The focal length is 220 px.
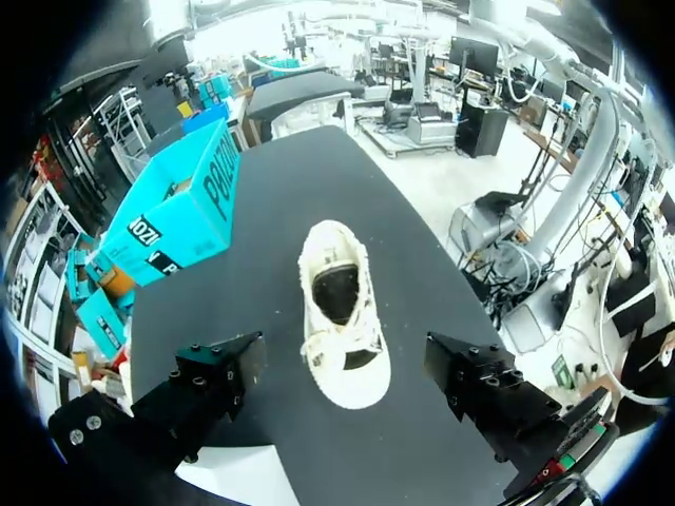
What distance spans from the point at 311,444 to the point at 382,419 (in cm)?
9.8

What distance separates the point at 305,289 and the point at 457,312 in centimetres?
22.2

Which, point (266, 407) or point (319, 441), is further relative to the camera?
point (266, 407)

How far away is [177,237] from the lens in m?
0.32

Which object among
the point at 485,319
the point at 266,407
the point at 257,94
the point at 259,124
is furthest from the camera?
the point at 257,94

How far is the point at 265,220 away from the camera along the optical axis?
432 mm

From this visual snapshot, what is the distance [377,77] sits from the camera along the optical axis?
9.114ft

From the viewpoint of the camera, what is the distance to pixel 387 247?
0.37 meters

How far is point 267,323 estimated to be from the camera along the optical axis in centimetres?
31.3

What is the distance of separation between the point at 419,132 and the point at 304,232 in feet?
5.92

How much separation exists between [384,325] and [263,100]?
1.52m

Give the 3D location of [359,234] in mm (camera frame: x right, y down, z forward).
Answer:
(26, -44, 389)

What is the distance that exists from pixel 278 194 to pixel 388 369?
0.42 metres

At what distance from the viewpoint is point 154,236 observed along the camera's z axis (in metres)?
0.30

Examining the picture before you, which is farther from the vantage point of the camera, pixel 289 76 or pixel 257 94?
pixel 289 76

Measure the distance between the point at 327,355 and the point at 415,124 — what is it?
2.05 m

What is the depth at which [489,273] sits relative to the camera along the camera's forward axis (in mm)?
917

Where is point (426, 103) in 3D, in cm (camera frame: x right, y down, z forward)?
(73.3, -139.2, 153.1)

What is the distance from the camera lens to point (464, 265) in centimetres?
103.7

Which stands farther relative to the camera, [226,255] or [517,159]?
[517,159]

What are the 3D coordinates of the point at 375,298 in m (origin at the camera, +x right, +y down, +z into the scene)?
(0.046, 0.057, 0.320)

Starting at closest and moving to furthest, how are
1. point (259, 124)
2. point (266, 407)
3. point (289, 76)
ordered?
point (266, 407)
point (259, 124)
point (289, 76)

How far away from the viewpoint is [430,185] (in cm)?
156.4
